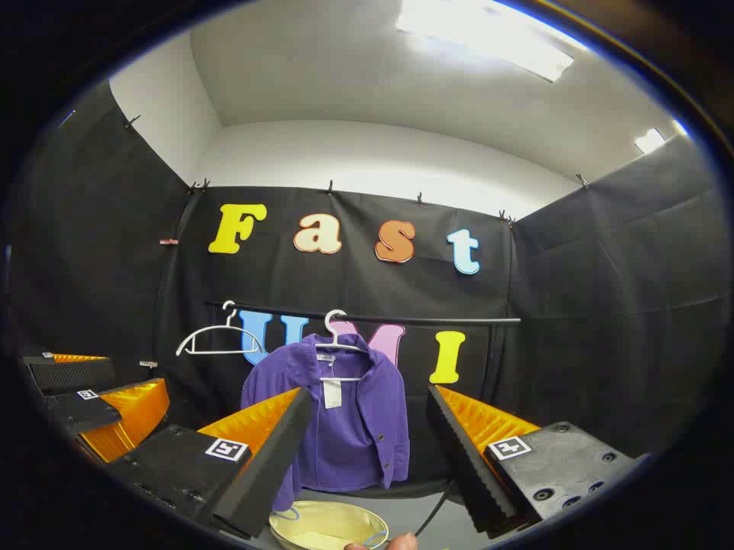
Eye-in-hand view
Q: distance camera point <407, 370>
In mm, please. A rough figure will do.
A: Estimated at 1036 mm.
Q: camera to point <455, 334> distance pls
In mm, please. A rough figure will do.
A: Estimated at 1111 mm.
Q: What depth would a depth sensor at the camera report for point <390, 277> (mm)? A rough figure will do.
A: Somewhere near 1138 mm.
Q: Estimate the camera's range to point <269, 237>. In mm, please. A rough figure will do.
A: That's 1105 mm.
Q: what depth is point <334, 264> at
In mm, please. A rough figure will do.
A: 1117 mm or so.
Q: What's the length of the vector from point <407, 370> to point <188, 400> (mm)? A rough figure will do.
A: Roughly 1118 mm.
Q: Report the depth value at point <188, 400>. In mm, please. A rough figure will do.
A: Depth: 825 mm.
